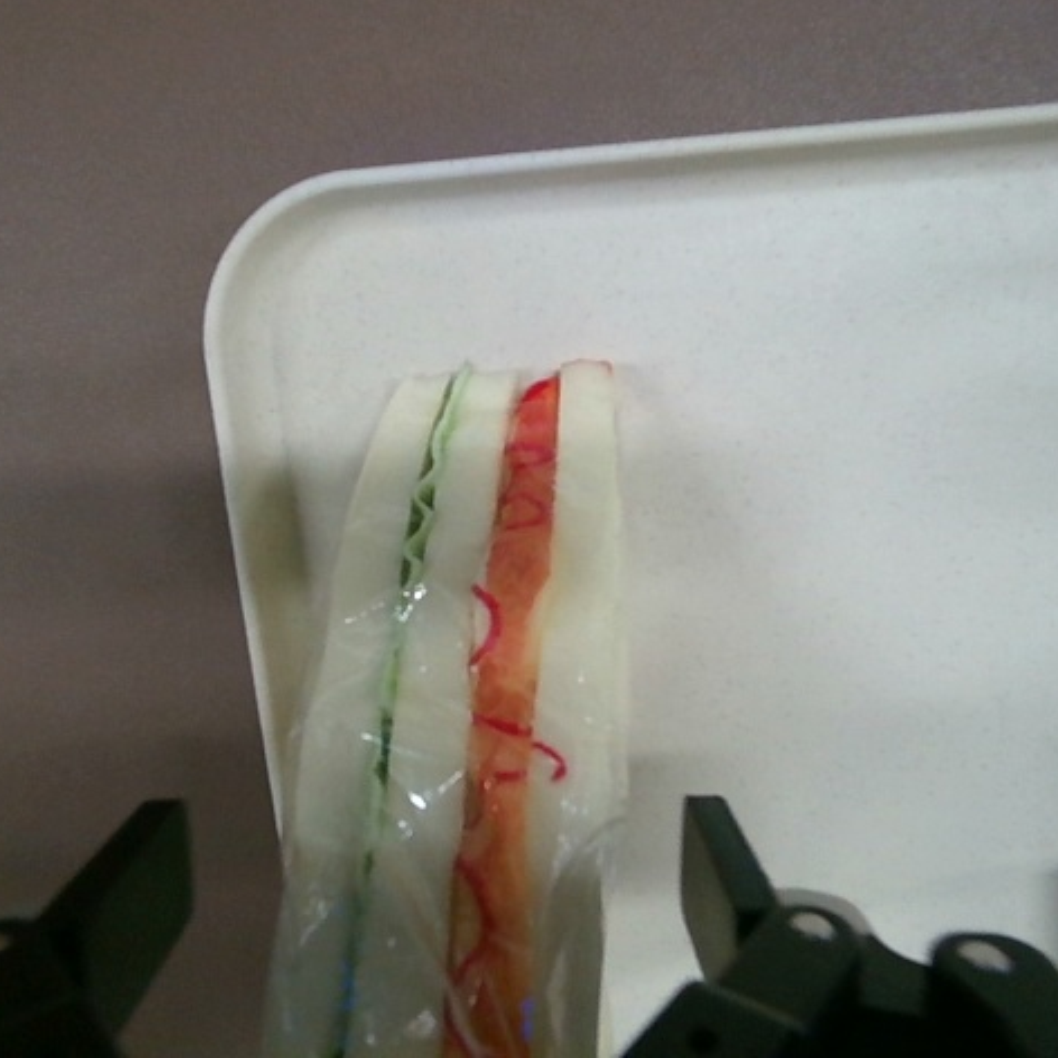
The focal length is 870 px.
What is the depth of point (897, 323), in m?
0.185
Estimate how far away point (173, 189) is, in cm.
19.1
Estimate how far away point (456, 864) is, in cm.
12.7
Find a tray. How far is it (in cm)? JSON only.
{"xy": [938, 357], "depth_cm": 18.5}
